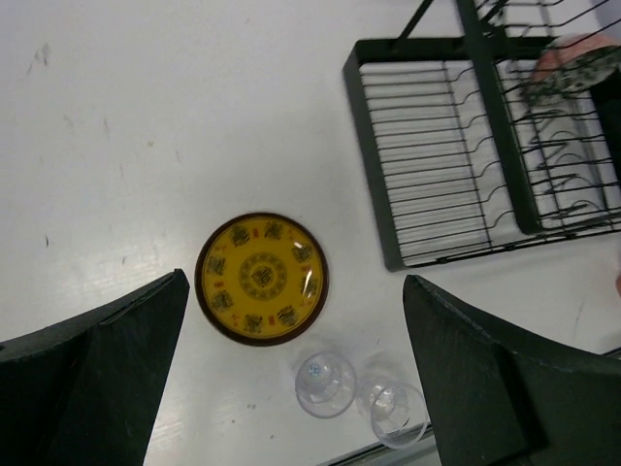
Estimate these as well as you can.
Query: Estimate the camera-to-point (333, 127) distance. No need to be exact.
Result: 20 inches
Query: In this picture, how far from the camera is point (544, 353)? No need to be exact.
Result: 3 inches
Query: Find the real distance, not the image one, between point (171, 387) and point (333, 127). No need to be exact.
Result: 14 inches
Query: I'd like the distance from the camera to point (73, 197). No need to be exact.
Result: 16 inches
